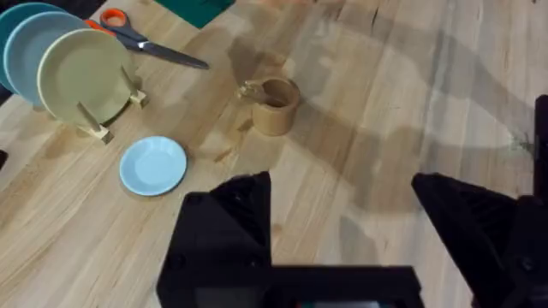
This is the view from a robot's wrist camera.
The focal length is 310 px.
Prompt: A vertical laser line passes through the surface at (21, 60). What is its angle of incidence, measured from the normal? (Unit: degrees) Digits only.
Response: 81

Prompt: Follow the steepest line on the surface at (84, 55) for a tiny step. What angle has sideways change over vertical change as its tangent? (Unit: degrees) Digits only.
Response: 11

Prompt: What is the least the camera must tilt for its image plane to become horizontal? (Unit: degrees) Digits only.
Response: 27

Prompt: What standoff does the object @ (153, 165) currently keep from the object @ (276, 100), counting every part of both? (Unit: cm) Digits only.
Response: 9.4

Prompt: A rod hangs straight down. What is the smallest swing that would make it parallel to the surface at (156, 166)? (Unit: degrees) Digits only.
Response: 90

